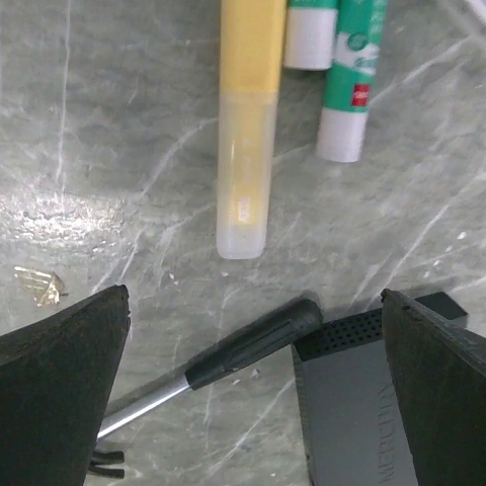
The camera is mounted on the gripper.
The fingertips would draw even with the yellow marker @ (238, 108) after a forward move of 7.0 cm.
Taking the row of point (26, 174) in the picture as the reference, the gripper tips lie below it.
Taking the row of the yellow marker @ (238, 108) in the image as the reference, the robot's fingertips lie below it.
